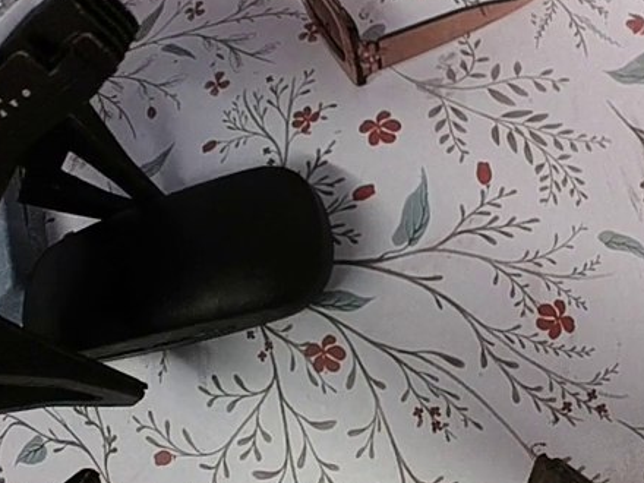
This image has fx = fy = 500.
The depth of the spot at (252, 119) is 231 mm.
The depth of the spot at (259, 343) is 201 mm.
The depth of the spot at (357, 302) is 192 mm.
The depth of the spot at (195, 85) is 249 mm.
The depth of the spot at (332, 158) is 211 mm.
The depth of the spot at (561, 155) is 178 mm.
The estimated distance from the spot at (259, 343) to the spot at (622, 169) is 162 mm.
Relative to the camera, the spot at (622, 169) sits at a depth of 169 mm.
